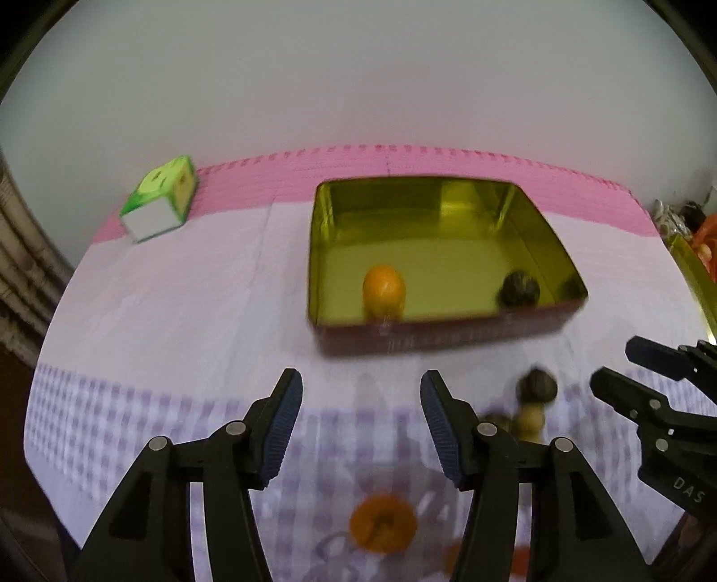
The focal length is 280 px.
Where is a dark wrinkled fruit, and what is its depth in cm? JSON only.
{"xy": [520, 289], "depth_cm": 21.6}
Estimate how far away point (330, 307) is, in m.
0.24
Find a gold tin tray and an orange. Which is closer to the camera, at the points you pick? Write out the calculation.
Gold tin tray: pixel (448, 202), depth ≈ 30.0 cm
Orange: pixel (383, 287), depth ≈ 21.1 cm
Depths: 21.1 < 30.0
Closer to the camera: orange
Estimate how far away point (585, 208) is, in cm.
33.1
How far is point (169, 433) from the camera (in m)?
0.17
